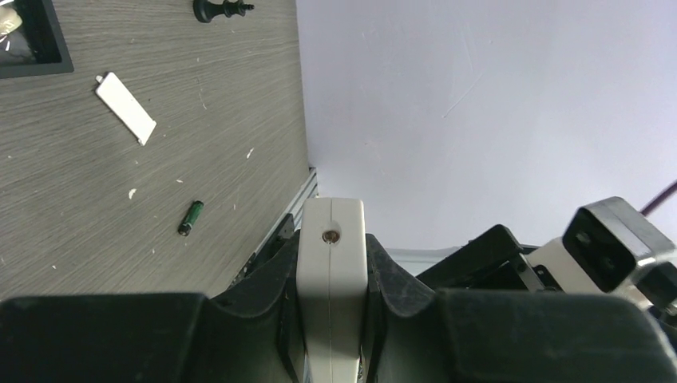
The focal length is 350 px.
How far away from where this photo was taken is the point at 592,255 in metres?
0.200

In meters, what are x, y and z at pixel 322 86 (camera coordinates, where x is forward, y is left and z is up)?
(0.766, 0.035, 0.235)

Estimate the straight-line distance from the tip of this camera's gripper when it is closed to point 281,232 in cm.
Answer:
50.9

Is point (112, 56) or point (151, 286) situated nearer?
point (112, 56)

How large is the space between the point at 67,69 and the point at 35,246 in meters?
0.116

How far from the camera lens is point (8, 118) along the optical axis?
0.672 ft

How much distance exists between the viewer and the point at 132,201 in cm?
30.2

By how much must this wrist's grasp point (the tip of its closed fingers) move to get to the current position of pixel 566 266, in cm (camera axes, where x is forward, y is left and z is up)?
(6.9, -14.9, -2.9)

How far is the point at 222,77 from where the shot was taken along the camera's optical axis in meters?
0.434

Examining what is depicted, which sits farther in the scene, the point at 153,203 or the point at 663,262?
the point at 153,203

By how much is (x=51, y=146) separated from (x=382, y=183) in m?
0.690

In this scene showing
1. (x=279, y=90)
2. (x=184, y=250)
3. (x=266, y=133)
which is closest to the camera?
(x=184, y=250)

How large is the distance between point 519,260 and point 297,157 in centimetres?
56.7

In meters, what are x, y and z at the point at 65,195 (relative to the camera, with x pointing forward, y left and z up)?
(0.241, 0.193, -0.003)

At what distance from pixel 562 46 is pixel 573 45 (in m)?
0.019

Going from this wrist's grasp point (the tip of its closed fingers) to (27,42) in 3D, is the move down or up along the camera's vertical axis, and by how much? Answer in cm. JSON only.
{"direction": "up", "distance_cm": 10.8}

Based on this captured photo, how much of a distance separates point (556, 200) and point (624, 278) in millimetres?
702

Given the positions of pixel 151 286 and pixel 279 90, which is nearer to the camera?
pixel 151 286

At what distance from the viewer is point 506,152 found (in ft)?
2.504

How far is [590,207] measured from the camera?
196 millimetres

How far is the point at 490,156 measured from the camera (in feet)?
2.540

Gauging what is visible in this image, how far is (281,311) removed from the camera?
77 millimetres

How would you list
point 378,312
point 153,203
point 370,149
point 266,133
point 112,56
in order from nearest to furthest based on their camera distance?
point 378,312 → point 112,56 → point 153,203 → point 266,133 → point 370,149

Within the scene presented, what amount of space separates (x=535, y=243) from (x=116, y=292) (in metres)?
0.875

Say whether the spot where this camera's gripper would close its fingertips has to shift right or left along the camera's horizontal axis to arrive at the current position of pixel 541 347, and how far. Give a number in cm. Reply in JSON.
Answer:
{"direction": "right", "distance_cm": 2.2}

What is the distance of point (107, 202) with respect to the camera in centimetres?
27.5

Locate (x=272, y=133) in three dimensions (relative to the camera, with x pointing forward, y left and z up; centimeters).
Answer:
(59.9, 11.5, 10.2)
